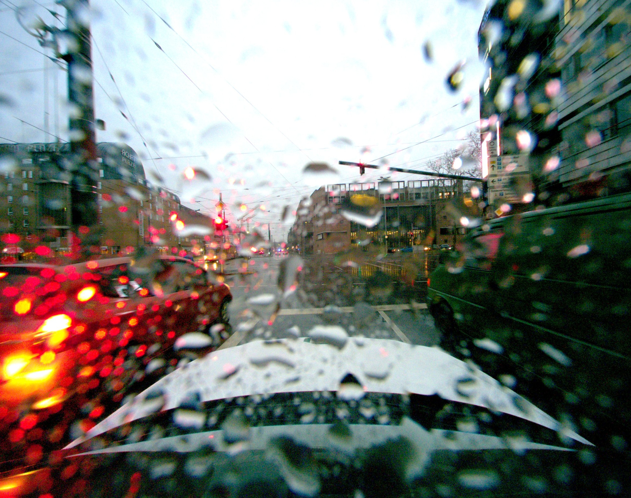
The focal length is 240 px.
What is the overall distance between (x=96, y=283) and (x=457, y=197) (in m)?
17.2

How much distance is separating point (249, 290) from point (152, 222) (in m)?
74.6

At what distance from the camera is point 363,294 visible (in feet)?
24.6

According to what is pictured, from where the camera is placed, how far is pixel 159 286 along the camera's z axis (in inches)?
133

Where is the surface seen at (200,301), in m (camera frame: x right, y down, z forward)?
(-1.94, 0.86, 3.84)

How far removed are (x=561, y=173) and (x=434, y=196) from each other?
6174 mm

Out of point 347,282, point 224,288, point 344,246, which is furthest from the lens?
point 344,246

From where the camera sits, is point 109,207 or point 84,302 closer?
point 84,302

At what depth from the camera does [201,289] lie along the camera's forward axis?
13.1ft

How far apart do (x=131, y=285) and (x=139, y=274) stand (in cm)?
25

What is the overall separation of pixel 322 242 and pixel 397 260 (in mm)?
30979

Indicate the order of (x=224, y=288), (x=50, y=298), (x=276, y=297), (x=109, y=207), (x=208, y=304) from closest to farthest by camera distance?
(x=50, y=298), (x=208, y=304), (x=224, y=288), (x=109, y=207), (x=276, y=297)

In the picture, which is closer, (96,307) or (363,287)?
(96,307)

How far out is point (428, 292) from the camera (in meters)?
4.14

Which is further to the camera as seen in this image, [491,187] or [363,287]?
[491,187]

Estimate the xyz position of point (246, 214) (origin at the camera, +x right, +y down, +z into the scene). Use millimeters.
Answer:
(-3997, -1810, 12903)

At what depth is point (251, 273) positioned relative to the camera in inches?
603

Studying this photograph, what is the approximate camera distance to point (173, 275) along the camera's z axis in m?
3.44

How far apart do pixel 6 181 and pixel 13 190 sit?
282 centimetres

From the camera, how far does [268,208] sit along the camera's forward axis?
1334 cm

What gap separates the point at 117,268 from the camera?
2675 millimetres

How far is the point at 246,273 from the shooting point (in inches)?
606

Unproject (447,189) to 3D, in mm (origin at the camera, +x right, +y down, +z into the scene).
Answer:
(8284, -3726, 15371)
